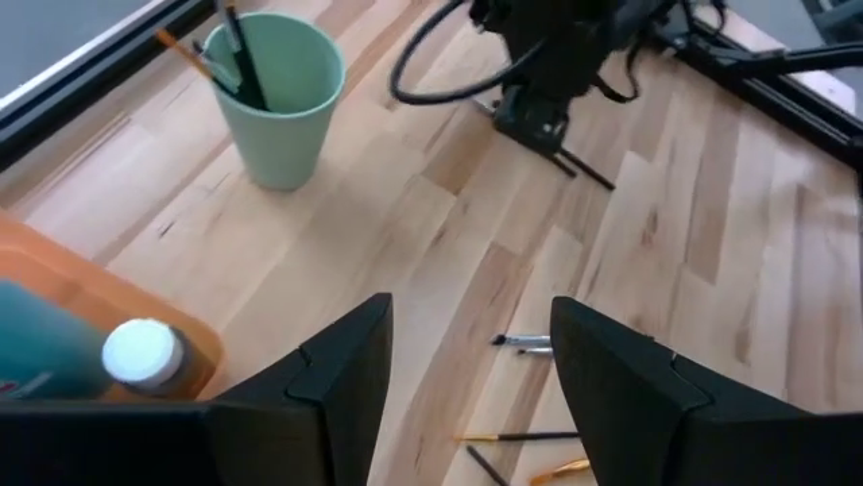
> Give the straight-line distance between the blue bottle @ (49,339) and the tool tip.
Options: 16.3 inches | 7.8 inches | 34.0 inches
7.8 inches
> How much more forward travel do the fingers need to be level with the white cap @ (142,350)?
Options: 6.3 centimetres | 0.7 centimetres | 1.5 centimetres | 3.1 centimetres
6.3 centimetres
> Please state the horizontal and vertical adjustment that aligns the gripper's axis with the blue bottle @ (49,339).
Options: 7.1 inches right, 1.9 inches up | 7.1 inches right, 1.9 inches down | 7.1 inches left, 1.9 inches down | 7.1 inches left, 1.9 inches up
7.1 inches left, 1.9 inches down
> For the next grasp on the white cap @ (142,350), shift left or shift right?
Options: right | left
left
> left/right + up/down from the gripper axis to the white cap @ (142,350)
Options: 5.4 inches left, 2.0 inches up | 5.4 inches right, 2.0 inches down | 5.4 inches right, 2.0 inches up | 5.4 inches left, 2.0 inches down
5.4 inches left, 2.0 inches down
